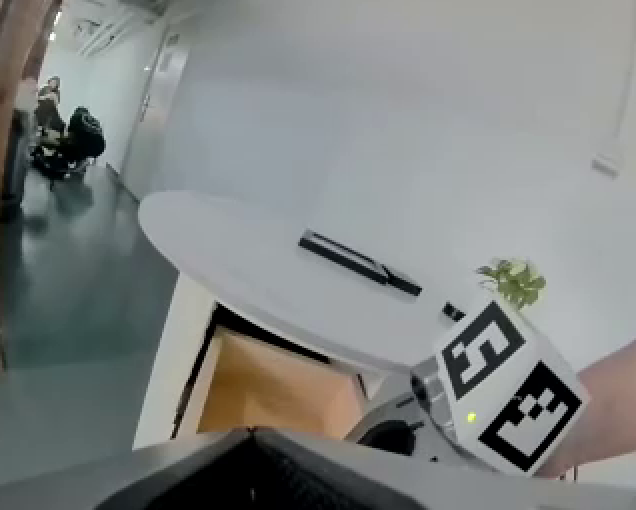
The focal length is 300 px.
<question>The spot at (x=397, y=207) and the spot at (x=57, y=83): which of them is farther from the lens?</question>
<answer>the spot at (x=57, y=83)</answer>
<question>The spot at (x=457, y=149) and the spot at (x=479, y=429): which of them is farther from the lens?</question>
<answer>the spot at (x=457, y=149)</answer>
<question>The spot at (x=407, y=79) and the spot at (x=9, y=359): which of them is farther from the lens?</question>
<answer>the spot at (x=407, y=79)</answer>
